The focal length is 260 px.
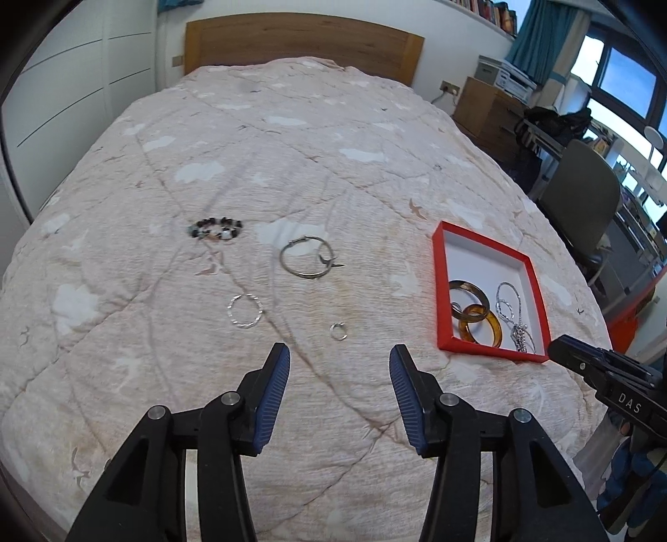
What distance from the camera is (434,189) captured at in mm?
524

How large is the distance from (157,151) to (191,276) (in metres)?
0.442

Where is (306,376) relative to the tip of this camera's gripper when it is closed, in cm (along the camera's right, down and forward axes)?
(-3.3, 5.8, 11.8)

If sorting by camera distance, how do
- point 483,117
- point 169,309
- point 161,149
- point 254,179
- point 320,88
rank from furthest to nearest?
point 483,117, point 320,88, point 161,149, point 254,179, point 169,309

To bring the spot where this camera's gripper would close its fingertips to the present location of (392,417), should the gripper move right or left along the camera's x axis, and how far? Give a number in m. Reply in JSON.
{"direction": "right", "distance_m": 0.055}

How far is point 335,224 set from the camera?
37.8 cm

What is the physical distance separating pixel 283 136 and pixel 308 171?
0.621 ft

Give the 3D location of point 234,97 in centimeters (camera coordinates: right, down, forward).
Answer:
(-39.9, -71.0, 72.8)

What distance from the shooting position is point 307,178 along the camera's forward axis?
44.2 cm

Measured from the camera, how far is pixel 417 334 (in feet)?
0.950

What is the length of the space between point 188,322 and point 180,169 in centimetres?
34.9

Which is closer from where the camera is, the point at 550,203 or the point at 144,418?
the point at 144,418

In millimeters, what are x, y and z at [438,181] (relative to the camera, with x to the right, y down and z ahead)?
(242, -252, 559)

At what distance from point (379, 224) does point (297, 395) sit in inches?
11.03

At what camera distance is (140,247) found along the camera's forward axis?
0.916ft

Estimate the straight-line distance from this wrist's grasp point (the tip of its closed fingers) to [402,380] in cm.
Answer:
4.7

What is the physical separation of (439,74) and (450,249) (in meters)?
1.830

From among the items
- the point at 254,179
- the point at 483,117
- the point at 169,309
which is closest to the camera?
the point at 169,309

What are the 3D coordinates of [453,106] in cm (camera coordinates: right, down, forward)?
(90.7, -141.1, 153.2)

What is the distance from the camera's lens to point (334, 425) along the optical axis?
0.225m

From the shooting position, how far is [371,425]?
230mm

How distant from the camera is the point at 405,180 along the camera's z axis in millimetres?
518

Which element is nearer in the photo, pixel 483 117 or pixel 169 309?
pixel 169 309

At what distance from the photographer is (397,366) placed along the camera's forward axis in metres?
0.098

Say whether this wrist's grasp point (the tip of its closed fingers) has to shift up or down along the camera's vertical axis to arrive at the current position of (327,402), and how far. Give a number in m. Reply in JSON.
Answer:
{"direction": "down", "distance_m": 0.083}

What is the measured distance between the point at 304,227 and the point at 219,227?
0.408ft

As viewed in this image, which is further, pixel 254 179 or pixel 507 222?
pixel 507 222
